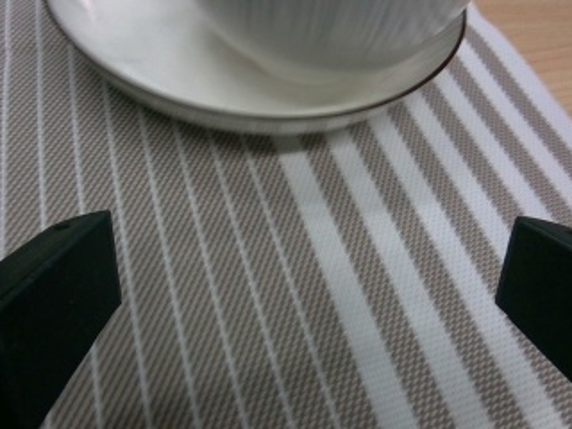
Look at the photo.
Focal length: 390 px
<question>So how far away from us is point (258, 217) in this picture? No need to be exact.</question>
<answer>0.15 m</answer>
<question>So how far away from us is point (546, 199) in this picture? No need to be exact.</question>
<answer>0.17 m</answer>
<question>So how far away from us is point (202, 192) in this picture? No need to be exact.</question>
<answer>0.15 m</answer>
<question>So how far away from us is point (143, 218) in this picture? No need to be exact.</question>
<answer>0.14 m</answer>
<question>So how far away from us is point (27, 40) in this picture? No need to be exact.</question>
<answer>0.18 m</answer>
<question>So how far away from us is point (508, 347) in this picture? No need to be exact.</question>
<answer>0.13 m</answer>
